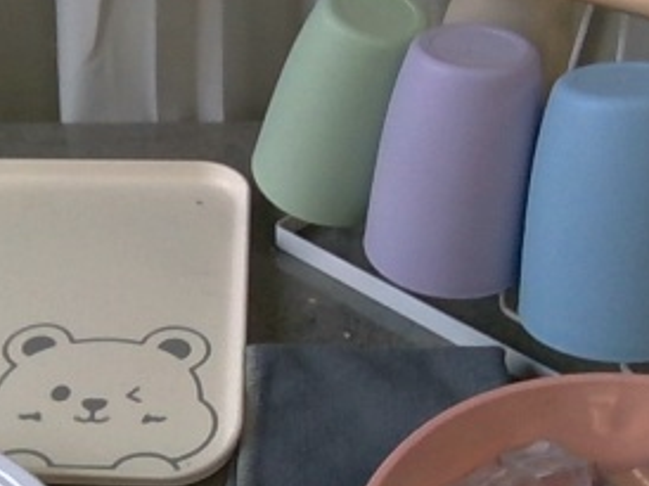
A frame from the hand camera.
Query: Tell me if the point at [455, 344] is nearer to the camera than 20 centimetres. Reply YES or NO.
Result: NO
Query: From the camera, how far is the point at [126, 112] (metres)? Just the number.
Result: 0.673
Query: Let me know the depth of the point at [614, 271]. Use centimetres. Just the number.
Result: 37.4
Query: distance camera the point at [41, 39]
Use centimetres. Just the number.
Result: 65.7
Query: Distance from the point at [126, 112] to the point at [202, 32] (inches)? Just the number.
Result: 3.3
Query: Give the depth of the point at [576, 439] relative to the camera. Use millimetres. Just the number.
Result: 322
